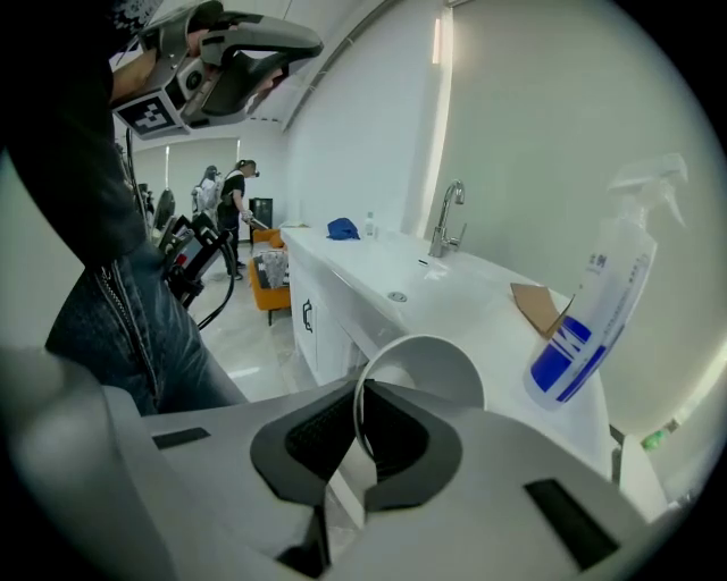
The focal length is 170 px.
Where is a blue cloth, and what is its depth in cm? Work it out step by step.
Location: (342, 228)
Opposite edges: (328, 229), (357, 229)
Apparent size = 357 - 328 = 29 px
True size ≈ 13.5 cm
Distance = focal length · true size / apparent size = 170 · 13.5 / 29 = 79.1 cm
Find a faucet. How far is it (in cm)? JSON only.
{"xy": [440, 241], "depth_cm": 56.1}
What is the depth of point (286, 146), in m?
2.702
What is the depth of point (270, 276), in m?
1.110
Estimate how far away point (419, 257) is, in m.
0.617
